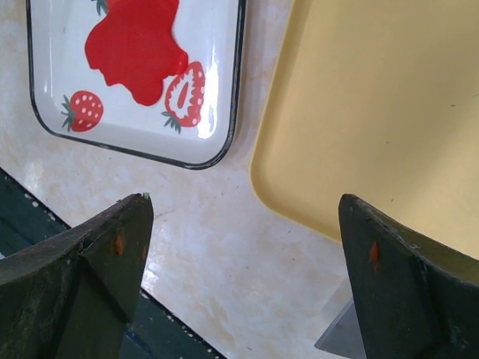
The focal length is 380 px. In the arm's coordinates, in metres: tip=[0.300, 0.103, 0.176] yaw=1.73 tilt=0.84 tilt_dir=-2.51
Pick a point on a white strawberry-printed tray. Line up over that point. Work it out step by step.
White strawberry-printed tray: at (205, 23)
Going straight down, the gripper lands at: (340, 149)
Gap right in the image ≈ -0.118 m
Gap up in the image ≈ 0.101 m
Image right, in the arm's axes = (cos(yaw), sin(yaw)) = (cos(1.73), sin(1.73)) = (-0.159, 0.987)
Image up, in the arm's axes = (-sin(yaw), cos(yaw)) = (-0.987, -0.159)
Move = gap right × image right + gap up × image up = -0.118 × (-0.159, 0.987) + 0.101 × (-0.987, -0.159) = (-0.081, -0.133) m
New position = tip + move = (0.300, 0.103) + (-0.081, -0.133) = (0.219, -0.030) m
Length of the move = √((-0.081)² + (-0.133)²) = 0.156 m
Lined up to begin with (within 0.02 m)? 0.156 ≥ 0.02, so no
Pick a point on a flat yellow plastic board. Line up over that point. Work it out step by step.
Flat yellow plastic board: at (452, 67)
Going straight down, the gripper lands at: (340, 149)
Gap right in the image ≈ 0.074 m
Gap up in the image ≈ 0.061 m
Image right, in the arm's axes = (cos(yaw), sin(yaw)) = (cos(1.73), sin(1.73)) = (-0.159, 0.987)
Image up, in the arm's axes = (-sin(yaw), cos(yaw)) = (-0.987, -0.159)
Move = gap right × image right + gap up × image up = 0.074 × (-0.159, 0.987) + 0.061 × (-0.987, -0.159) = (-0.072, 0.063) m
New position = tip + move = (0.300, 0.103) + (-0.072, 0.063) = (0.228, 0.166) m
Length of the move = √((-0.072)² + 0.063²) = 0.096 m
Lined up to begin with (within 0.02 m)? 0.096 ≥ 0.02, so no
